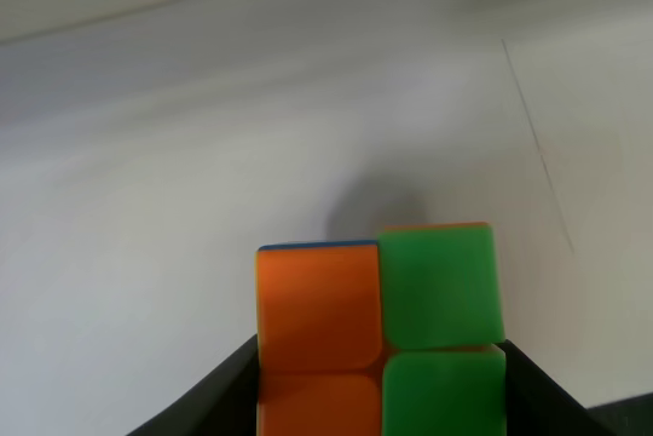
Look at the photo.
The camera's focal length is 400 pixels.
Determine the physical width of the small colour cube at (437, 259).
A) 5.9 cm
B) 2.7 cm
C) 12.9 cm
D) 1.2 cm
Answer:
B)
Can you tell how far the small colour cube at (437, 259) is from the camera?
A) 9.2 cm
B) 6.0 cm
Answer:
A)
